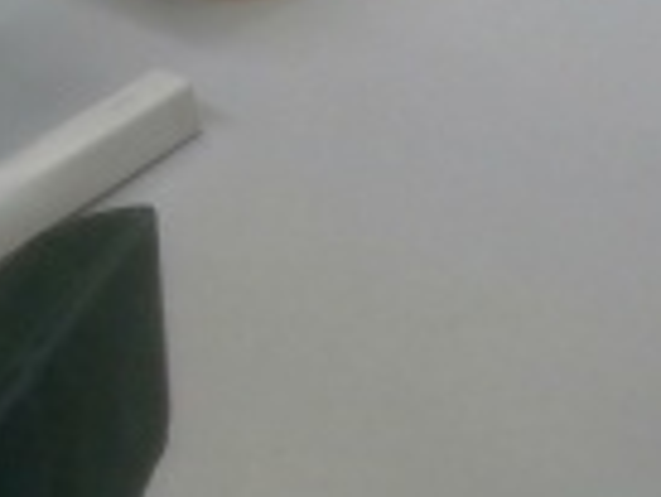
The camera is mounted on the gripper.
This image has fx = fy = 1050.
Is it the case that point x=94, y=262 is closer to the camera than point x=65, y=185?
Yes

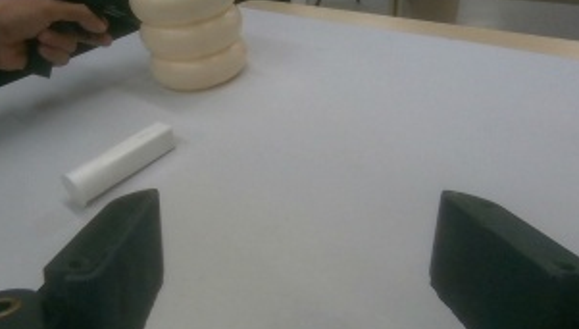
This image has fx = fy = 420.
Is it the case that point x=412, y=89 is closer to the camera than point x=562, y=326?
No

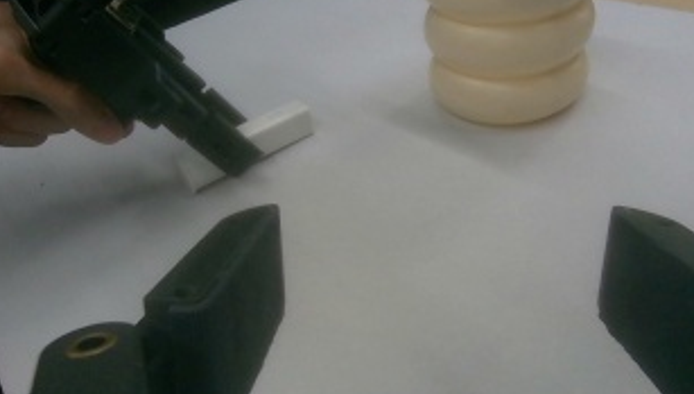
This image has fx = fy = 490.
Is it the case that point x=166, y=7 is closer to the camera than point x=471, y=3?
No

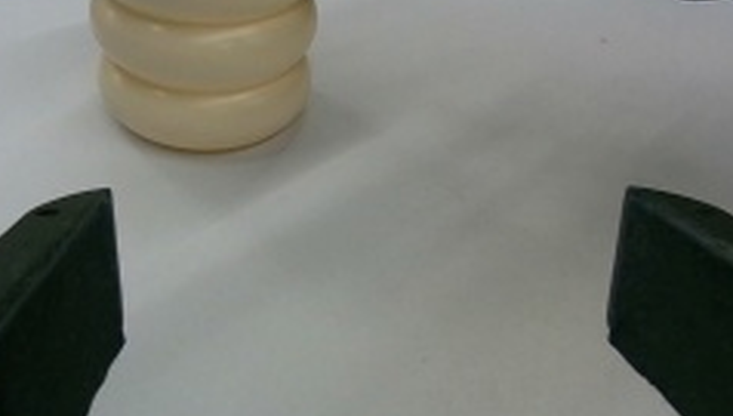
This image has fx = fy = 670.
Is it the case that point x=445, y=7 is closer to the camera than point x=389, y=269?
No

